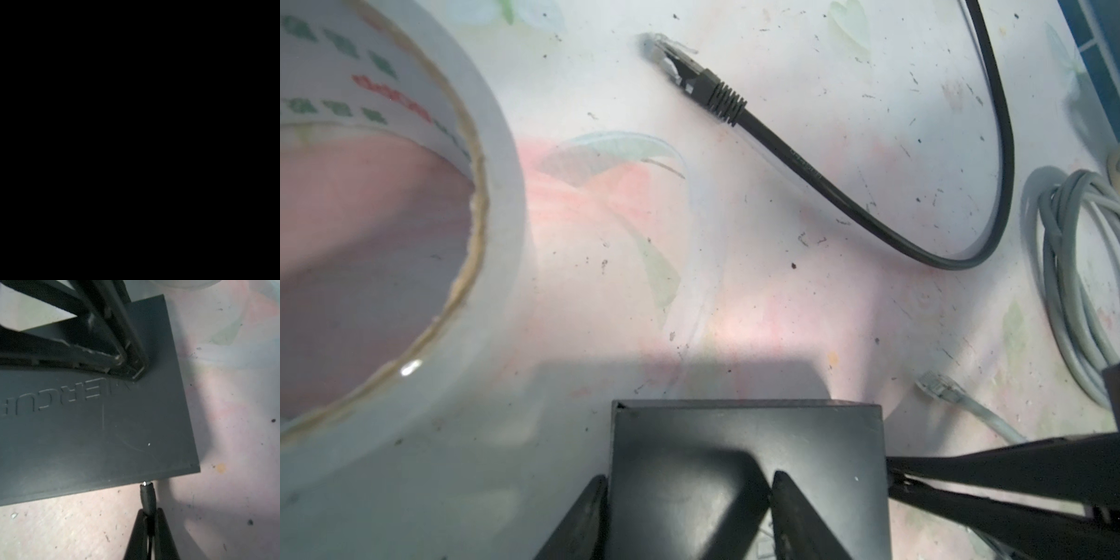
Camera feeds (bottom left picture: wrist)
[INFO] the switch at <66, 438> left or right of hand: left
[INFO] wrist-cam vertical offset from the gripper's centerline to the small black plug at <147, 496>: up by 1.4 centimetres
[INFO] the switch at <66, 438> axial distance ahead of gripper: 2.1 centimetres
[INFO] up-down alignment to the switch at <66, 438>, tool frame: up by 3.9 centimetres
